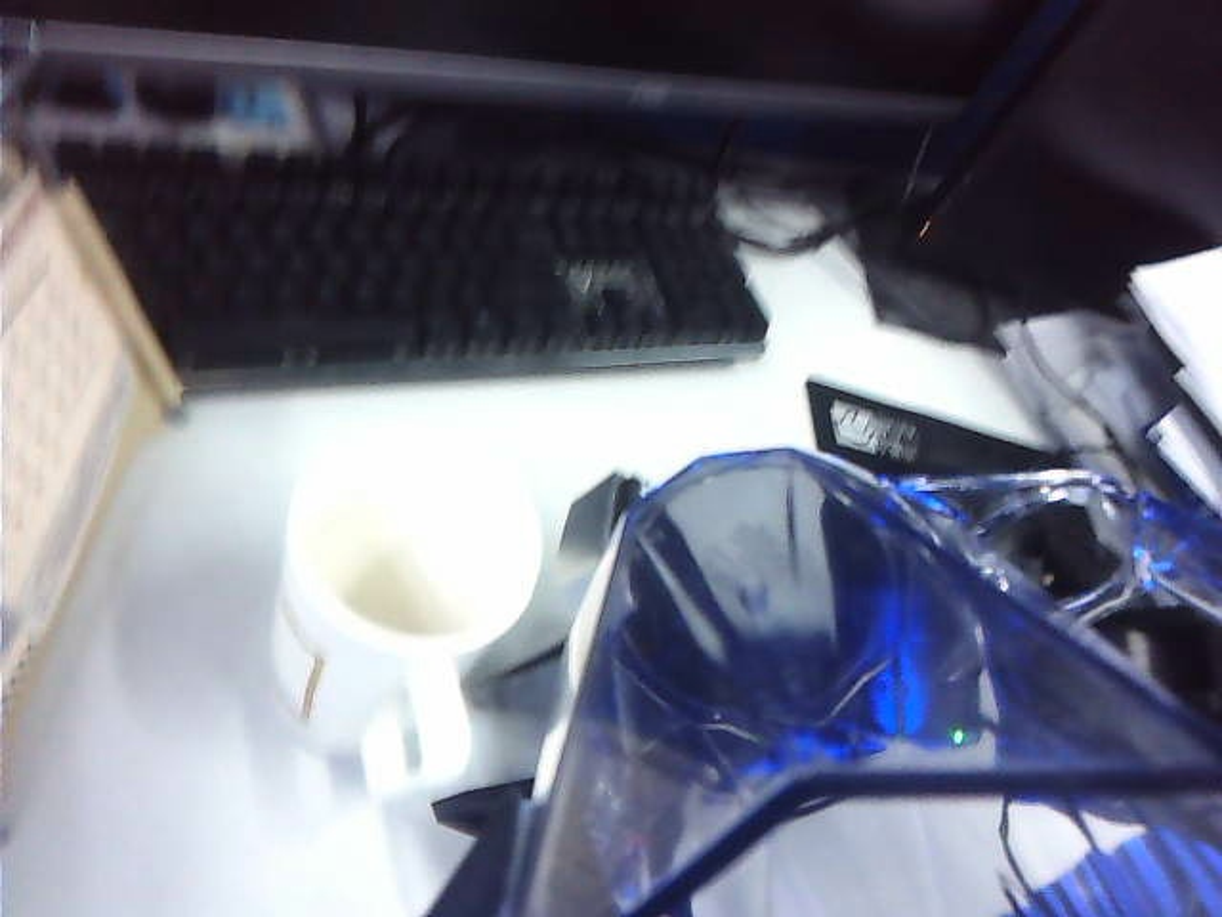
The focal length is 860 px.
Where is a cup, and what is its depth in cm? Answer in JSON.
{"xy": [413, 549], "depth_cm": 31.6}
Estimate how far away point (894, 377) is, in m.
0.683
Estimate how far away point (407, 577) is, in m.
0.316
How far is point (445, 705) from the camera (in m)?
0.277
